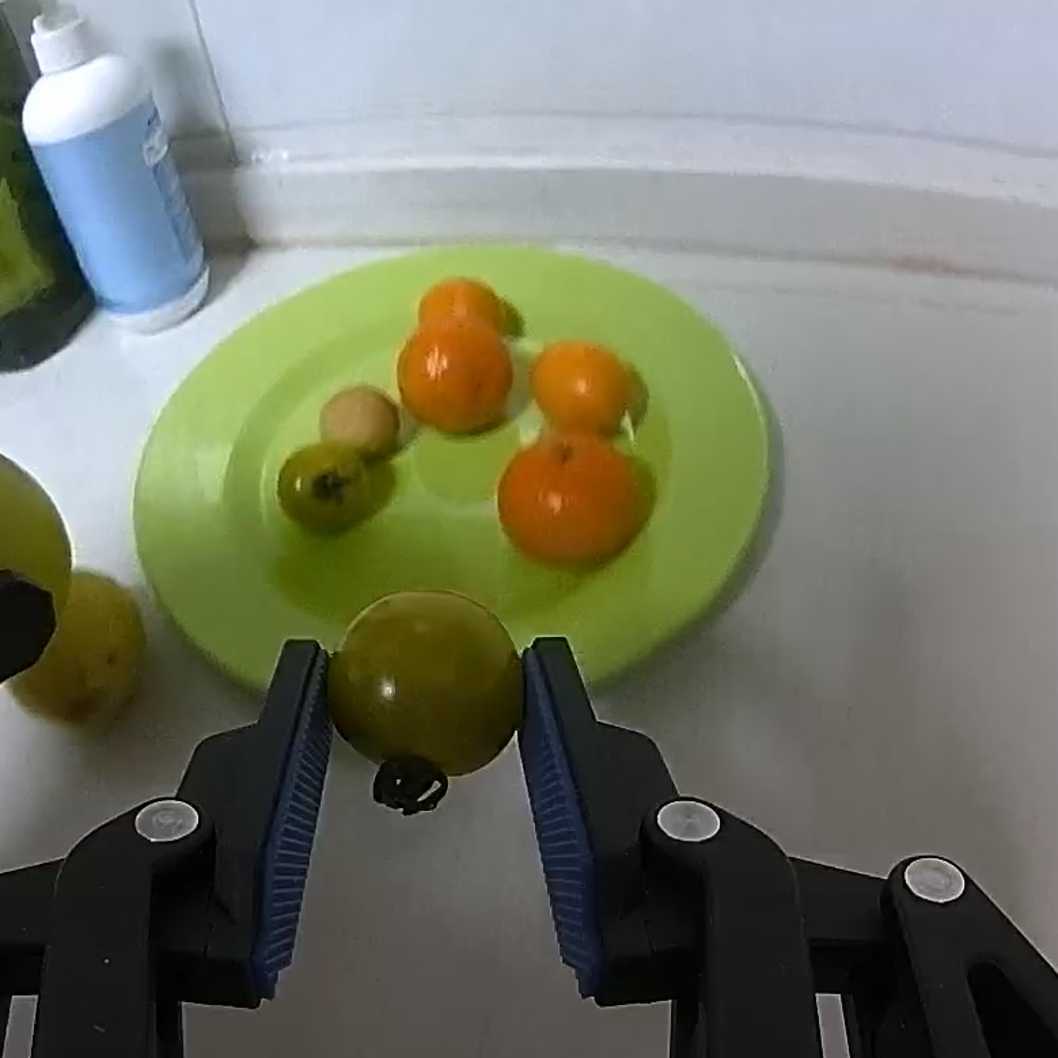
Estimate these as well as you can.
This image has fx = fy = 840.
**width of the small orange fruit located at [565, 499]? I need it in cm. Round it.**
4 centimetres.

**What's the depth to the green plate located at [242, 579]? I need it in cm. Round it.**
26 centimetres.

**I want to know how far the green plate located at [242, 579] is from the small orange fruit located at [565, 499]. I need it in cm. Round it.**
11 centimetres.

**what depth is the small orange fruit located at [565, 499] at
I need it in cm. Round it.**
24 centimetres.

